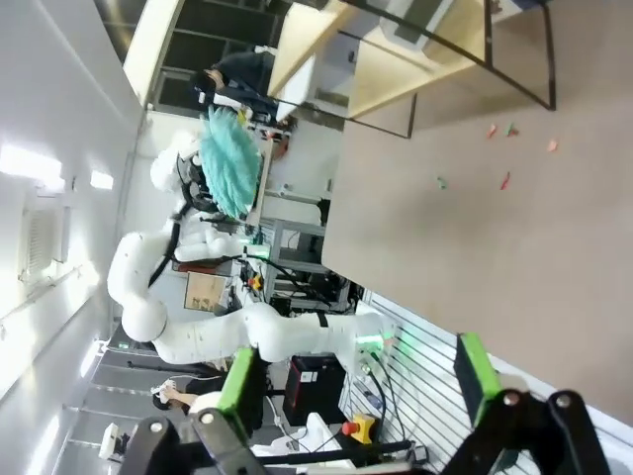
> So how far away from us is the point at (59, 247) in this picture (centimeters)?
265 cm, roughly.
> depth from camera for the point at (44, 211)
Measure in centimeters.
Close to 222 cm.
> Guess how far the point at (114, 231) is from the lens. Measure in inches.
It's about 185 in away.
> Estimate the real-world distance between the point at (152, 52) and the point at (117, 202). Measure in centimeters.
228 cm
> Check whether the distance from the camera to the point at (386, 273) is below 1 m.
yes
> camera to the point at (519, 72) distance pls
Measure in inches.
19 in or so.
